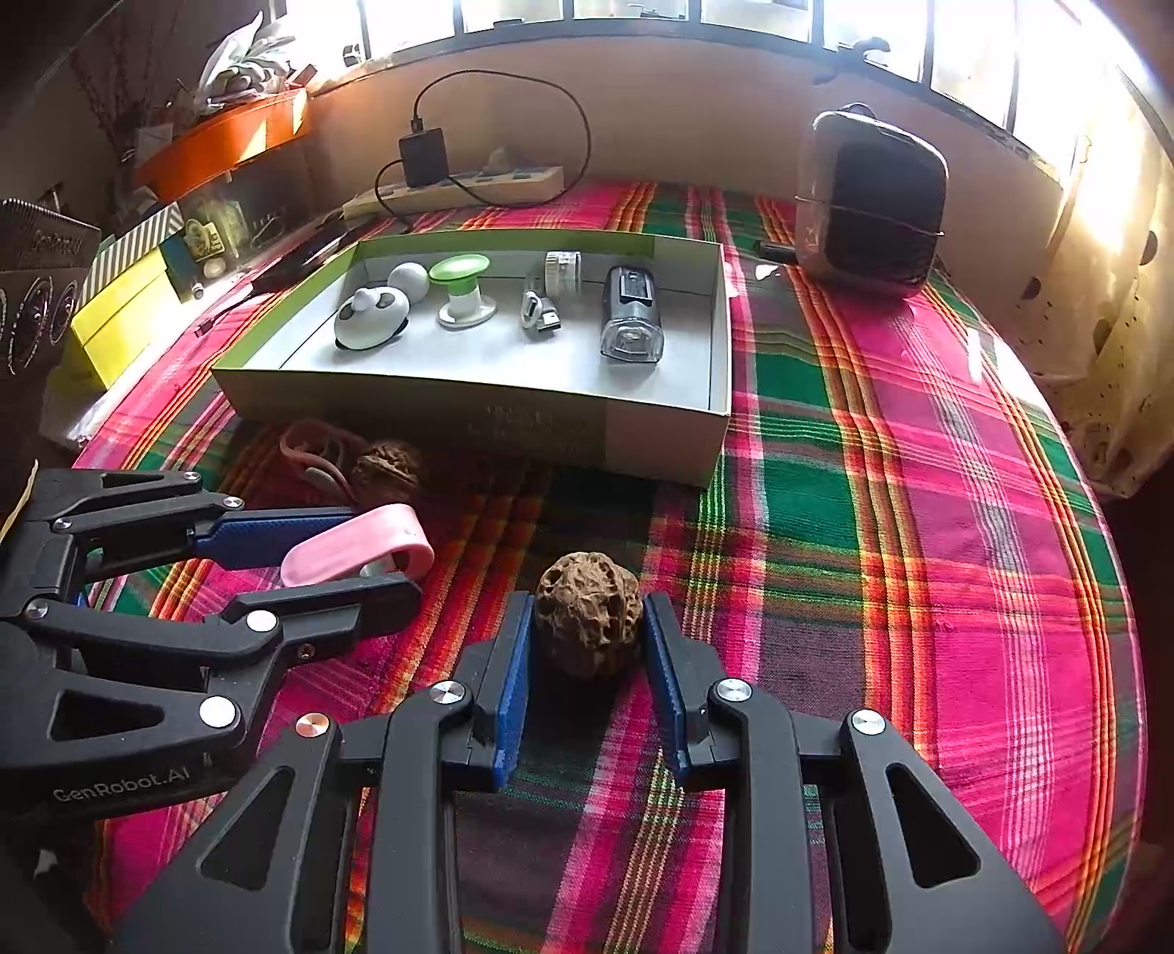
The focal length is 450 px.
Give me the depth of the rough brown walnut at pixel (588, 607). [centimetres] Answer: 10.4 centimetres
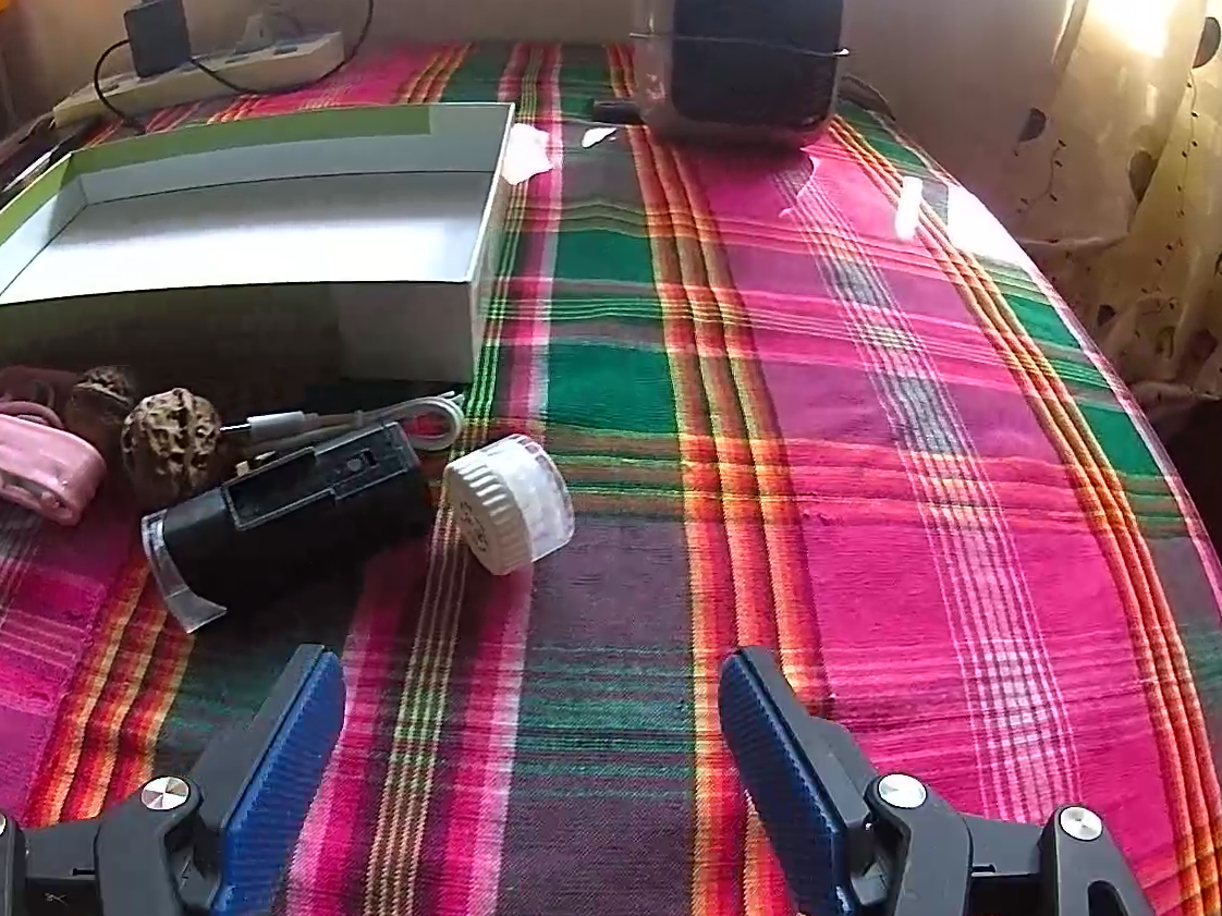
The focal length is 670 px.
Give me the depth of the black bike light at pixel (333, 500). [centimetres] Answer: 14.1 centimetres
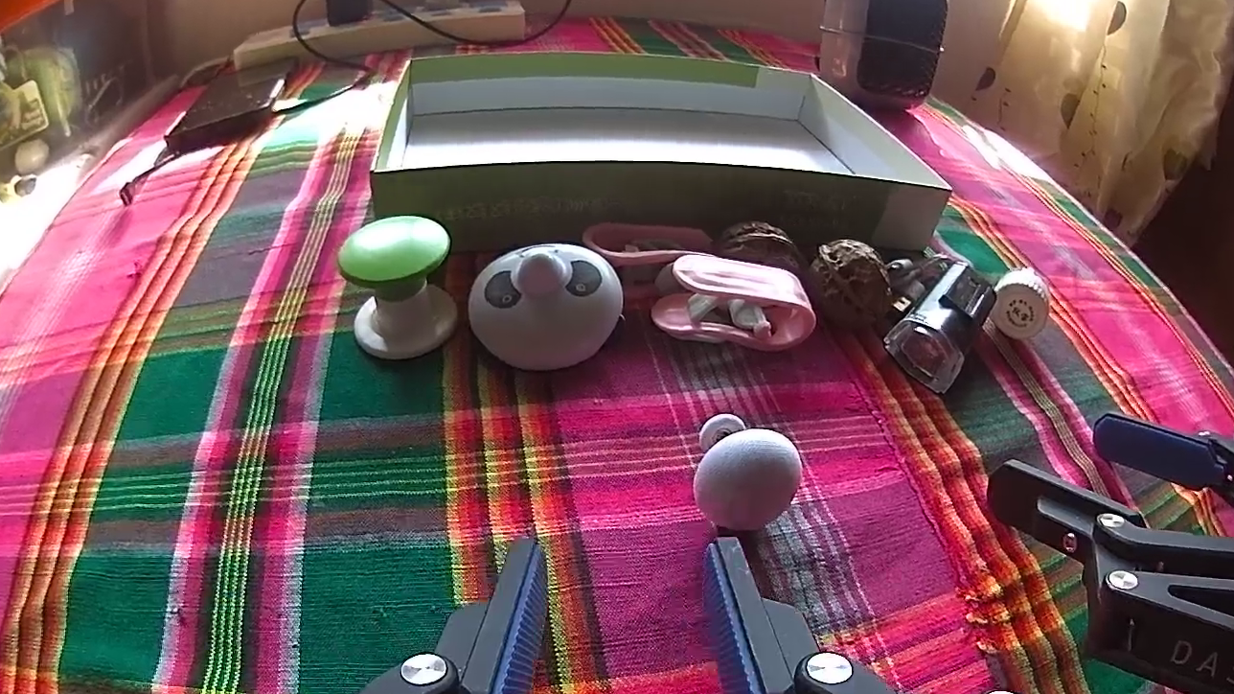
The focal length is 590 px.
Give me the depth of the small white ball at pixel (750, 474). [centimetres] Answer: 12.9 centimetres
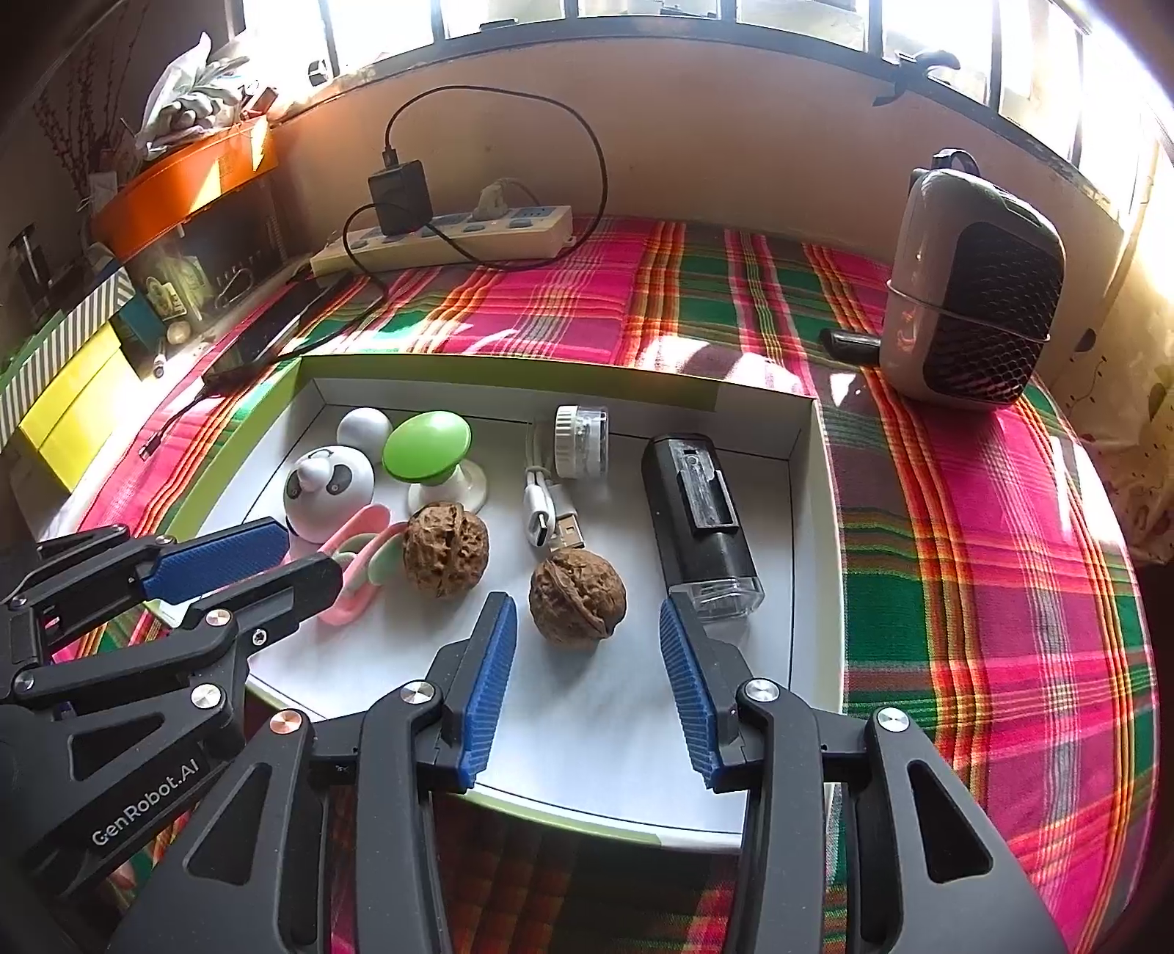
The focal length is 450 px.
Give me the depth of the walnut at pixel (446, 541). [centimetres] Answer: 13.3 centimetres
